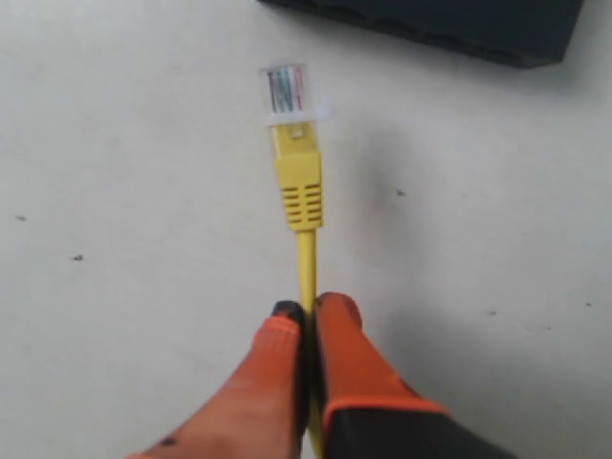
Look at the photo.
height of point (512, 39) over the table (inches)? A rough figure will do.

1

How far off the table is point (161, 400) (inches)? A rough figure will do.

0

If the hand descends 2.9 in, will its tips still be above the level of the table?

no

